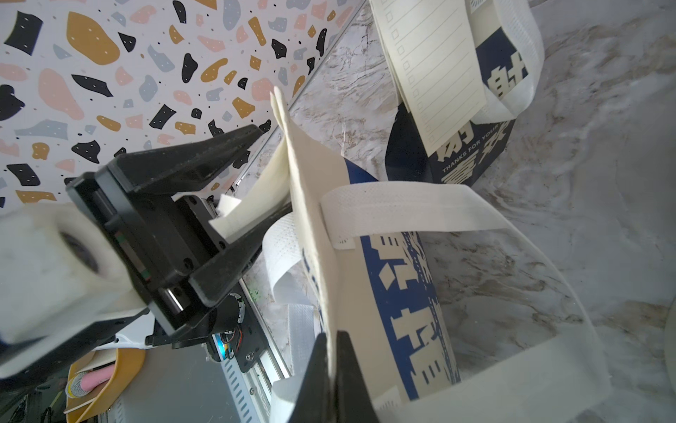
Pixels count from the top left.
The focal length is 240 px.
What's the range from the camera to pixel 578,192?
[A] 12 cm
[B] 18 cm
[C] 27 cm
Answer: [C] 27 cm
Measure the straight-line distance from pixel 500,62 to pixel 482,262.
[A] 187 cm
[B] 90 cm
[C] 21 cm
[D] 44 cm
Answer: [C] 21 cm
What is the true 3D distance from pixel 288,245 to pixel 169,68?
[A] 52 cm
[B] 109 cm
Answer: [A] 52 cm
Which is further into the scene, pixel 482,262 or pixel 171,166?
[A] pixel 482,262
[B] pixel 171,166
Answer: [A] pixel 482,262
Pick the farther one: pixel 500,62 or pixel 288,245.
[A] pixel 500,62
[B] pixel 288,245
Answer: [A] pixel 500,62
